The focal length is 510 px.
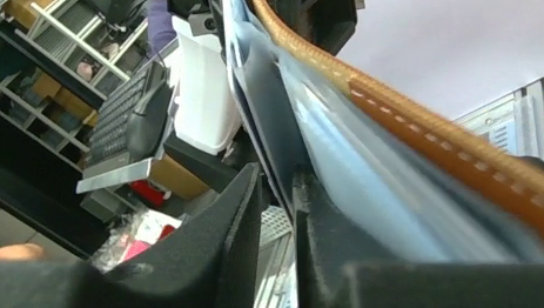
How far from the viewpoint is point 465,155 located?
86 millimetres

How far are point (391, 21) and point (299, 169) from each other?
597mm

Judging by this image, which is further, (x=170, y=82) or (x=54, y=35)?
(x=54, y=35)

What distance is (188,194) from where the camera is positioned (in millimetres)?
4508

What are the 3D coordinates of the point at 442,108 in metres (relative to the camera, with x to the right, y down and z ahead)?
(0.262, -0.069, 0.759)

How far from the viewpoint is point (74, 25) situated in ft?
13.75

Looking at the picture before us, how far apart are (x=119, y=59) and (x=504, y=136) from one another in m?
4.09

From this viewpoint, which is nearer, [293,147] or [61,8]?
[293,147]

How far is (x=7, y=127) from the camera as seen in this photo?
4.41 m

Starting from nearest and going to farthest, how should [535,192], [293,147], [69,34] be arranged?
[535,192] → [293,147] → [69,34]

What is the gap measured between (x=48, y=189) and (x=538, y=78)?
437.7 cm

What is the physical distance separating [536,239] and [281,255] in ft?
2.86

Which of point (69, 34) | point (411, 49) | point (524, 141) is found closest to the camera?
point (524, 141)

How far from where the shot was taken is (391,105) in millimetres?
91

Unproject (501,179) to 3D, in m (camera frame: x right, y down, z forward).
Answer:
(0.039, 0.004, 0.084)

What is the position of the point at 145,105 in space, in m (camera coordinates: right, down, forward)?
(-0.147, -0.058, 0.596)

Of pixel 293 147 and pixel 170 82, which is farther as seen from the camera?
pixel 170 82

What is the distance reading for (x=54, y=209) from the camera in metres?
4.11

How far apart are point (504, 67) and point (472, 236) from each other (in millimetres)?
666

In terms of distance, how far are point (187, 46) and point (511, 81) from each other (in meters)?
0.50

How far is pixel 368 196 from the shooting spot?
10.0 cm

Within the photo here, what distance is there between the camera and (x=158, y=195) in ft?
16.04

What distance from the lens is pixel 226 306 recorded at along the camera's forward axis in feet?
0.27
